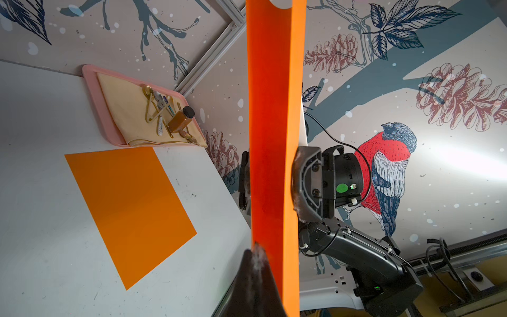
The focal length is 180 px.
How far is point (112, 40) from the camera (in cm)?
52.1
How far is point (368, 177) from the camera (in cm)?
61.4
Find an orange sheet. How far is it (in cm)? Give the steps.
Pixel: (145, 227)
Endpoints: (110, 150), (161, 261)
Size in pixels = √((161 − 110)² + (261 − 150)²) = 122 px
True size ≈ 29.2 cm
Depth = focal length × true size / size in pixels = 180 × 29.2 / 122 = 43.1 cm
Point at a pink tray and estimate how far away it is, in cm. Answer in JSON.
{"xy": [90, 69], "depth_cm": 52.3}
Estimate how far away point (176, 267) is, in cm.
44.2
